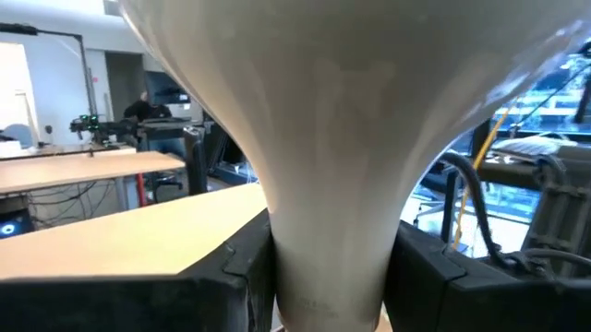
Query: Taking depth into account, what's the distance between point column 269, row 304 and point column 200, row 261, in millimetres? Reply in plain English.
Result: My estimate is 20 mm.
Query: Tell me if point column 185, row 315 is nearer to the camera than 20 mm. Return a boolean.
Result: false
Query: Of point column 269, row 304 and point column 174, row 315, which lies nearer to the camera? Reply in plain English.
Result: Point column 174, row 315 is closest.
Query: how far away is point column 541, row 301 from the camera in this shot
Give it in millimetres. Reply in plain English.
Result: 36 mm or so.
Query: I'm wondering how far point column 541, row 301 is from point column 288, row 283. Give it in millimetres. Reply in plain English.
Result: It's about 56 mm.
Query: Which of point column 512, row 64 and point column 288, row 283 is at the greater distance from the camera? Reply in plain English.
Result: Point column 288, row 283 is the farther one.
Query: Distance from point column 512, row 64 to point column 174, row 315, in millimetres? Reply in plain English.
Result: About 63 mm apart.
